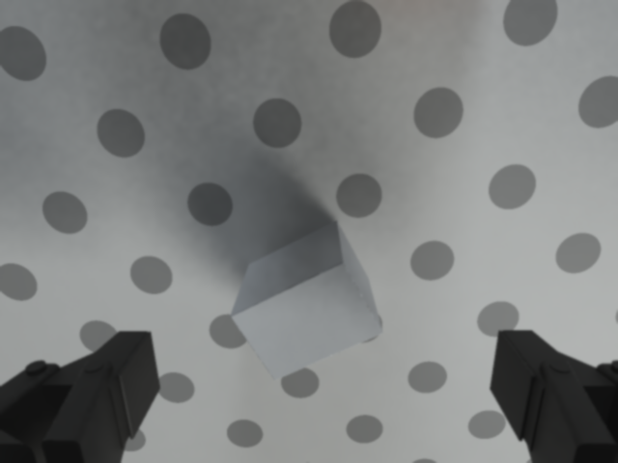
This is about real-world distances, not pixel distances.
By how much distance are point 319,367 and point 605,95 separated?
0.510ft

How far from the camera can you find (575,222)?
16.2 cm

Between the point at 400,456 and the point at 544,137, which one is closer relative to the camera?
the point at 544,137

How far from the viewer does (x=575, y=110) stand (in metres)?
0.15

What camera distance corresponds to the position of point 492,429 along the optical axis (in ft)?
0.65

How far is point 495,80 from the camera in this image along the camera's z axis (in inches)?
5.70

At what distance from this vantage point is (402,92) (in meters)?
0.15

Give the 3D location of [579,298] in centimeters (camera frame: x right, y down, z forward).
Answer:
(11.4, 2.8, 17.4)

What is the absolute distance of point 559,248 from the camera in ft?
0.55

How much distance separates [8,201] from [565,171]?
216mm

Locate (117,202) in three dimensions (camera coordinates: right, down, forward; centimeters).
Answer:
(-7.6, -1.2, 16.2)

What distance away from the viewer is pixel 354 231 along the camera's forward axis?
0.17 meters

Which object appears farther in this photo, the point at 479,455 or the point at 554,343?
the point at 479,455

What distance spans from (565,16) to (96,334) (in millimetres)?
221

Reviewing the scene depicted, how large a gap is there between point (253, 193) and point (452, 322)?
0.333ft

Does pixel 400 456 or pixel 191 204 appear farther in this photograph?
pixel 400 456

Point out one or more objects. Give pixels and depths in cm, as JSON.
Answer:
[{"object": "block", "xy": [306, 302], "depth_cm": 13.0}]

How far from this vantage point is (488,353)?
18.4cm
